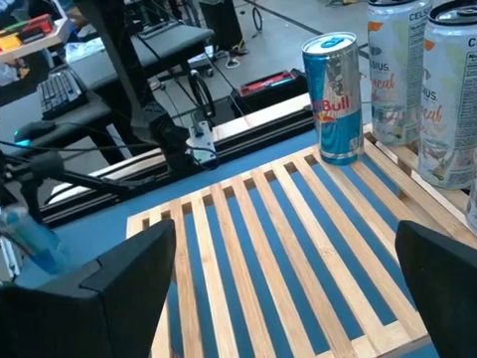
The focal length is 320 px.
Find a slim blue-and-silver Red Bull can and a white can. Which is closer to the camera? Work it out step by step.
Slim blue-and-silver Red Bull can: pixel (330, 51), depth ≈ 29.2 cm
White can: pixel (469, 34), depth ≈ 21.5 cm
Compare the depths: 21.5 < 29.2
Answer: white can
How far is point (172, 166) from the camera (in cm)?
72.1
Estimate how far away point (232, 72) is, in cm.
326.7
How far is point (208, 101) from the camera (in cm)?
162.2
